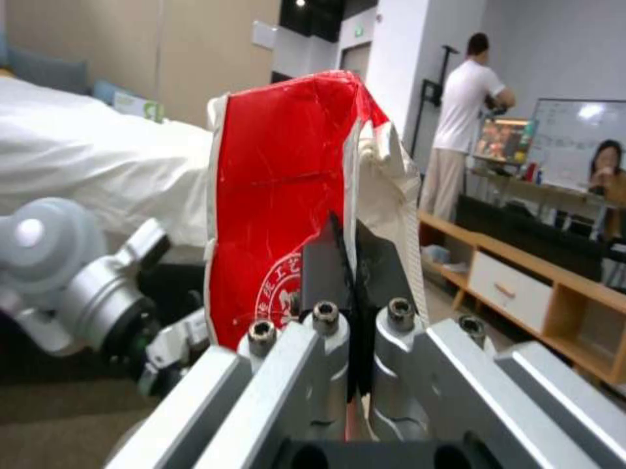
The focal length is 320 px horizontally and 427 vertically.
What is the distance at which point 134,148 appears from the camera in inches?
30.70

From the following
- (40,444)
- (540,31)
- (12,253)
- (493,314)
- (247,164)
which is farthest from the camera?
(540,31)

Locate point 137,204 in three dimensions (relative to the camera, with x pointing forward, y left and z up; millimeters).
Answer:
(748, 415, 55)

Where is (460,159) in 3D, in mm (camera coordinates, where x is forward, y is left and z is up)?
(2914, -1344, 525)

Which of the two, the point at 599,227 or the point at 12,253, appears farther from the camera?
the point at 599,227

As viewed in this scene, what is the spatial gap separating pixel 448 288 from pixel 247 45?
308.8 centimetres

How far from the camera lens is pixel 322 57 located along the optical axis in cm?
622.0

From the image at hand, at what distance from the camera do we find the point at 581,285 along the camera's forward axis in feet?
4.93

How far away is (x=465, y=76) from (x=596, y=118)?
8.001ft

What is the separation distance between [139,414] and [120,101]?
4.080ft

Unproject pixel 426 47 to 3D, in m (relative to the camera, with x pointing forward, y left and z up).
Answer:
(4.227, -1.508, 1.880)

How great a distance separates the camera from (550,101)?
4401 millimetres

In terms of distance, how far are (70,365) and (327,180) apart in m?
1.13

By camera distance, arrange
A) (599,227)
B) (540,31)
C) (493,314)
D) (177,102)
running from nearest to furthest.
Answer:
(493,314), (599,227), (177,102), (540,31)

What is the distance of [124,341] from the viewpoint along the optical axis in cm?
33.3

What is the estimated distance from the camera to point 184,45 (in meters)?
3.55

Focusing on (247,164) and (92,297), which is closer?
(247,164)

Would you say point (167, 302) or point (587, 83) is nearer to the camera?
point (167, 302)

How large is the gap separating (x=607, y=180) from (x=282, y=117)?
3.65m

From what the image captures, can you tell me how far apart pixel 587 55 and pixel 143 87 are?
5.47 metres

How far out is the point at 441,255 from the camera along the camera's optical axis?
7.433 feet

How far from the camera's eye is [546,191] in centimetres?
282.1

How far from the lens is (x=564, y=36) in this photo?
4.35m
